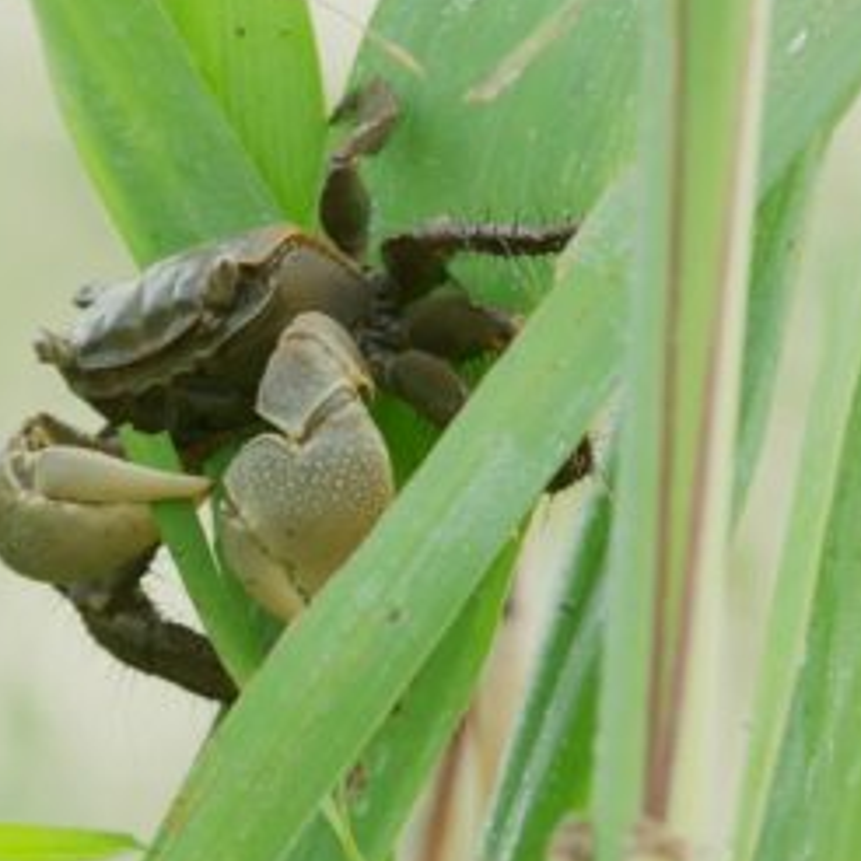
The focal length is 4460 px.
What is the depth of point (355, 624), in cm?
35.4
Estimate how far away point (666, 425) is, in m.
0.276
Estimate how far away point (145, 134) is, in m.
0.438
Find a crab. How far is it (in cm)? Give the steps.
Pixel: (257, 390)
Opposite edges: (54, 586), (460, 222)
Apparent span = sqrt((460 - 54)^2 + (586 - 222)^2) = 545 px
Actual span ≈ 5.5 cm
Distance = focal length * actual span / apparent span = 4460 * 5.5 / 545 = 45.0 cm
